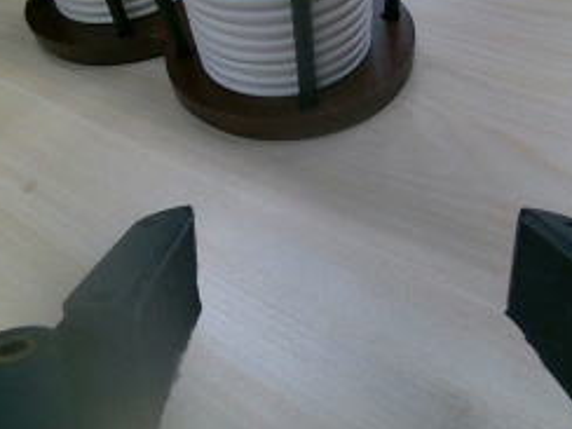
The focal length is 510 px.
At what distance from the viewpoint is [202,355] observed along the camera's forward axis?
149mm

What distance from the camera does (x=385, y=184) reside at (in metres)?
0.178

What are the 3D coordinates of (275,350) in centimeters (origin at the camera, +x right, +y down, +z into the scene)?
(-0.3, 3.9, 14.7)

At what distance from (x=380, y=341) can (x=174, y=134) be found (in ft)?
0.382

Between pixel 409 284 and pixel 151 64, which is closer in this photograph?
pixel 409 284

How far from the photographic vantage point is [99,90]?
229 mm

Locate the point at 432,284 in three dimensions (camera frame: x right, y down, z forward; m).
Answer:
(0.044, 0.021, 0.152)

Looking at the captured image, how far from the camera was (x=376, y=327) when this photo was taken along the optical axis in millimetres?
147

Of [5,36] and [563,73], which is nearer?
[563,73]

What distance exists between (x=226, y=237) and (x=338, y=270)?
4.0 cm

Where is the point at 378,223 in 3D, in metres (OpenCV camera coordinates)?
(0.031, 0.003, 0.168)

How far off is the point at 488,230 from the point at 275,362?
7.9 cm

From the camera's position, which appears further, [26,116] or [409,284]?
[26,116]

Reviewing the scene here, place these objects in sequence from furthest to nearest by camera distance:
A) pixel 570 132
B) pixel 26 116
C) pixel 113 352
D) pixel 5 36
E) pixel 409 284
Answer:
pixel 5 36 > pixel 26 116 > pixel 570 132 > pixel 409 284 > pixel 113 352

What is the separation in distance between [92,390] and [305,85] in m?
0.136

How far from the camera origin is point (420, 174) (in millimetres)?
178

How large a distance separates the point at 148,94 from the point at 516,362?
0.176m

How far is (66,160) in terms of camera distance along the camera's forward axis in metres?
0.204

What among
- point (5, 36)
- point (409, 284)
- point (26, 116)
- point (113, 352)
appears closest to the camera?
point (113, 352)

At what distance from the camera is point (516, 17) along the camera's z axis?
0.746 feet

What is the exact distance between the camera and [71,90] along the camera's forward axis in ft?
0.760

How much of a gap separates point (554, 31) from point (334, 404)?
0.188 meters

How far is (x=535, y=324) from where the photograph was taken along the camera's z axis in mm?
91
